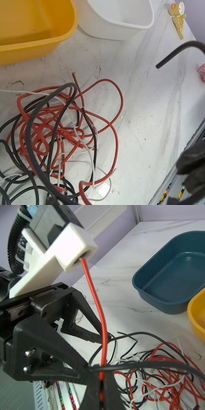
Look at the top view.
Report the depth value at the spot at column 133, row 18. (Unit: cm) 41.1cm
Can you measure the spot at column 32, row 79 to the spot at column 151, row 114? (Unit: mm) 236mm
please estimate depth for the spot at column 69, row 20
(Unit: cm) 27.5cm
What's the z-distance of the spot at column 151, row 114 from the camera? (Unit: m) 0.382m
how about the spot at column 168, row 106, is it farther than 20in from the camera no
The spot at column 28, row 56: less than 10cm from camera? no
